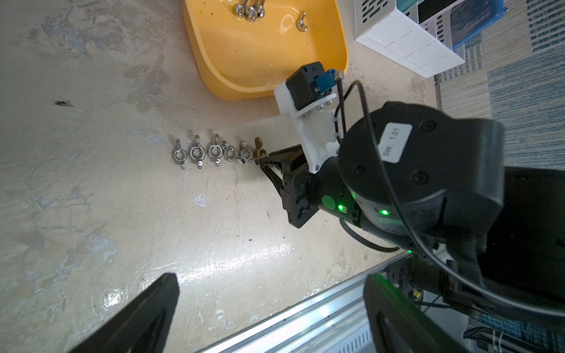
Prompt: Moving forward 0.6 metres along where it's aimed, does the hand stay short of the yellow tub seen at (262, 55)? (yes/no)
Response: No

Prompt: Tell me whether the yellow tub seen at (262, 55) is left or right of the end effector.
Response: left

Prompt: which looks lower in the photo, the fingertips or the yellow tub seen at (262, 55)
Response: The fingertips

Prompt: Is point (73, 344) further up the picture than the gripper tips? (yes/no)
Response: No

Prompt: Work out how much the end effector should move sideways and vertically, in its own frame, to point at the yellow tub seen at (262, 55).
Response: Left by 0.018 metres / up by 0.100 metres

